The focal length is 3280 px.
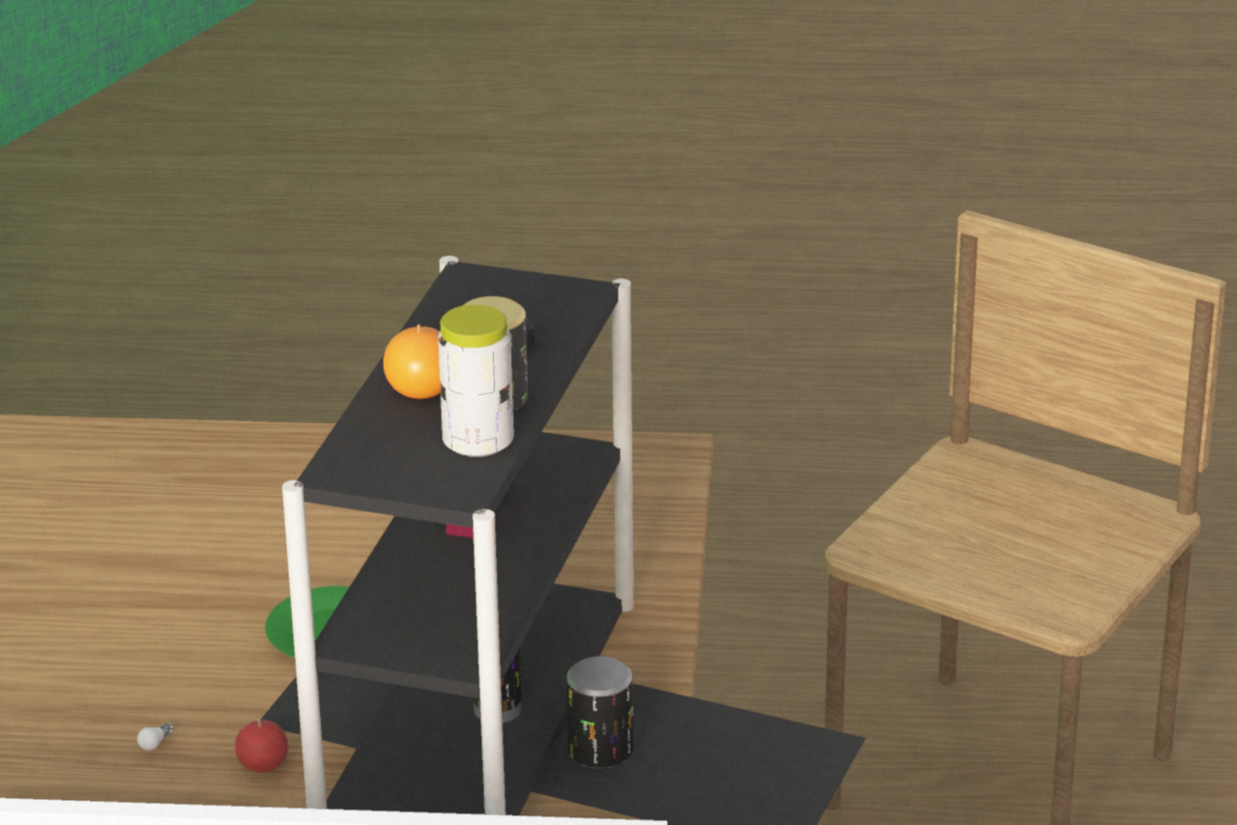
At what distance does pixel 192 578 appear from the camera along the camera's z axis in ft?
13.35

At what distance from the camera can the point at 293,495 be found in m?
3.40

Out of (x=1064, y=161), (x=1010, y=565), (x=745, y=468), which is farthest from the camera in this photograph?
(x=1064, y=161)

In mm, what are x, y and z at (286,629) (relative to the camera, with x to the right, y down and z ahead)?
(-401, 262, 3958)

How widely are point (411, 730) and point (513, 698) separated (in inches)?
4.85

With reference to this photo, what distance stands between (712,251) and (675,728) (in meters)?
2.85

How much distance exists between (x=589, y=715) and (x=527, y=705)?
0.14 m

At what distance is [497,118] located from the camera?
7.08 m

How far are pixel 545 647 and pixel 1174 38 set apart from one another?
3900mm

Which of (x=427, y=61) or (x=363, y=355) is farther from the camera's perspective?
(x=427, y=61)

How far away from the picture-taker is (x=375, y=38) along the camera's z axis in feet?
24.39

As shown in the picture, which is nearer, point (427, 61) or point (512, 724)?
point (512, 724)

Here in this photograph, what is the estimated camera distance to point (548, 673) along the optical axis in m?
3.86

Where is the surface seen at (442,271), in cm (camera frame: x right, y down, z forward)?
(-20.4, -16.3, 379.9)

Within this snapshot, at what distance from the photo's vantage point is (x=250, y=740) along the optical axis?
12.146 ft

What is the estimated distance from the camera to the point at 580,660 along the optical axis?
12.736 ft

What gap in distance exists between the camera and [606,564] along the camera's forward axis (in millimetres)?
4085
